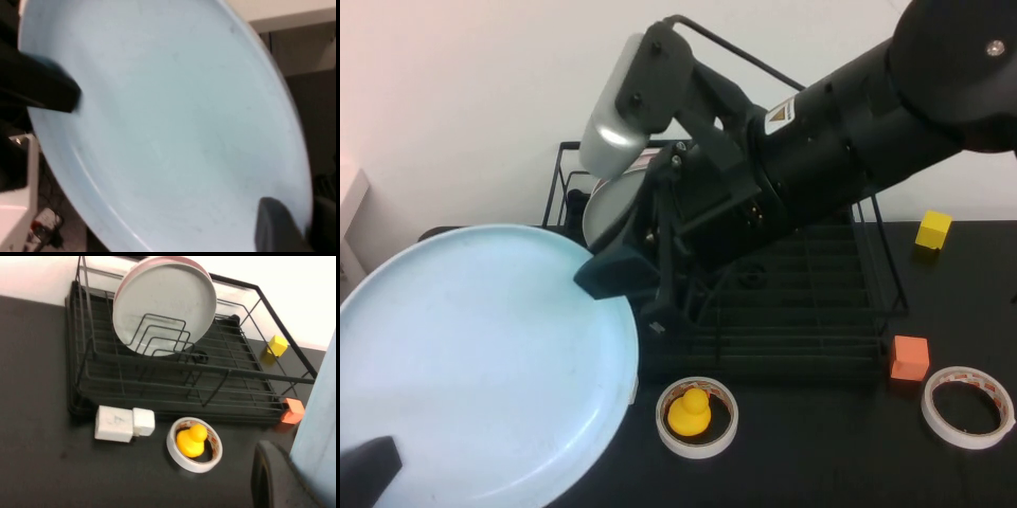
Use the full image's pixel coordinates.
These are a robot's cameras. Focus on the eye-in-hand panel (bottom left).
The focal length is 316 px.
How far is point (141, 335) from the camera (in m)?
0.628
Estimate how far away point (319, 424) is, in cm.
9.2
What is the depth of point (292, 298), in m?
0.798
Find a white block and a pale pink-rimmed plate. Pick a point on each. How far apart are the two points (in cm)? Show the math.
White block: at (124, 423), depth ≈ 49.2 cm
Pale pink-rimmed plate: at (165, 306), depth ≈ 60.0 cm
Offset across the image ≈ 22.0 cm
Depth offset = 60.0 - 49.2 = 10.8 cm
Distance = sqrt(offset across the image^2 + depth offset^2) = sqrt(22.0^2 + 10.8^2) = 24.5 cm
